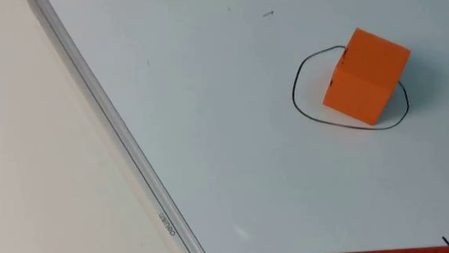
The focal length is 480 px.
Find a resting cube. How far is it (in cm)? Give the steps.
Position in the image: (370, 68)
Endpoints: (349, 115), (382, 38)
Size in the image = √((382 − 349)² + (115 − 38)²) = 84 px
True size ≈ 7.0 cm
Depth = focal length × true size / size in the image = 480 × 7.0 / 84 = 40.0 cm
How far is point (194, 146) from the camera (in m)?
0.417
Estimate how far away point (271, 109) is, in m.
0.438
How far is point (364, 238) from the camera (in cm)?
39.0
